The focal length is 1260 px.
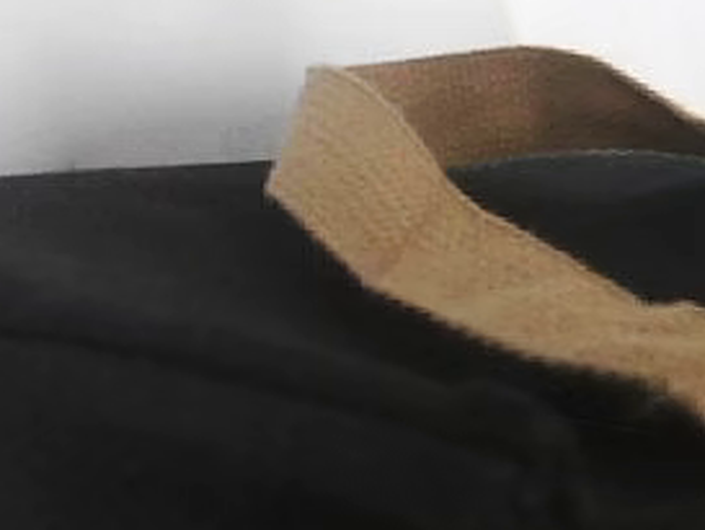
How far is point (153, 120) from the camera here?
310 mm

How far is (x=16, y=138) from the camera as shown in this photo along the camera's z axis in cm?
29.3

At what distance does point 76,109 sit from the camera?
301 mm

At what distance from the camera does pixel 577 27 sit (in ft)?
1.228

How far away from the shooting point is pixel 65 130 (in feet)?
0.980

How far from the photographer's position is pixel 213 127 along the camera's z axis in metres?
0.316

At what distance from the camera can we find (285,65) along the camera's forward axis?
0.328 meters
